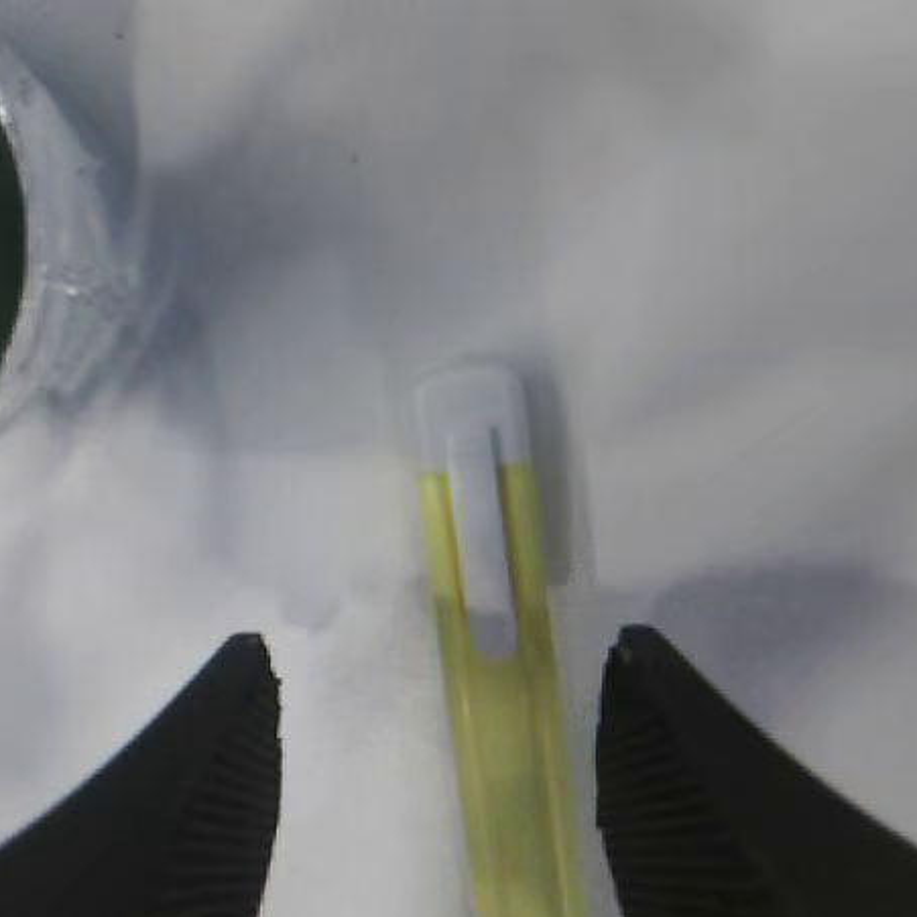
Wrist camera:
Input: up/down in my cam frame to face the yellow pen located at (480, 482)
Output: up
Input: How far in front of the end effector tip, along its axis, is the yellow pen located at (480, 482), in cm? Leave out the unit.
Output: 1.2
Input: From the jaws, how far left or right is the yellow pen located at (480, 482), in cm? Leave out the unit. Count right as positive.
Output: 0.7
